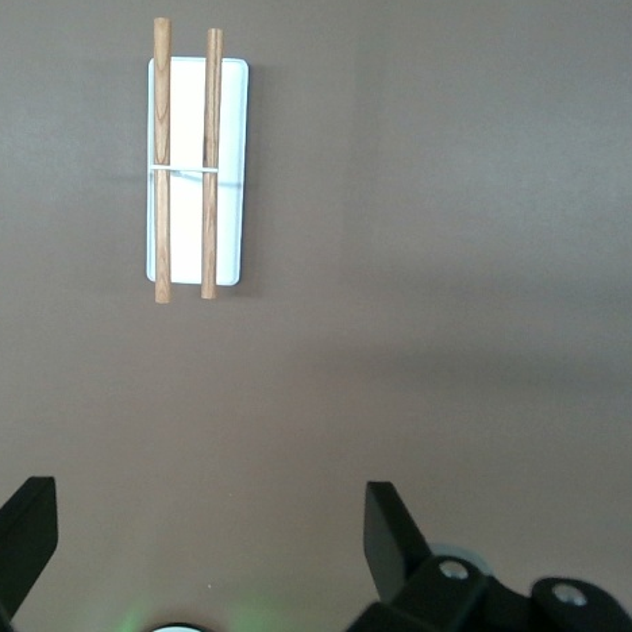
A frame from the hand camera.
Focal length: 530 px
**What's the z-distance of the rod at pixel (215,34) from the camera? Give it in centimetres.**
45.5 centimeters.

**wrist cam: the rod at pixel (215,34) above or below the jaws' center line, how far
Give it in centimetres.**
28.0 centimeters up.

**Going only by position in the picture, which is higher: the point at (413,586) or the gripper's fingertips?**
The gripper's fingertips.

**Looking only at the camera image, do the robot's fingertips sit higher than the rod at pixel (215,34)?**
No.

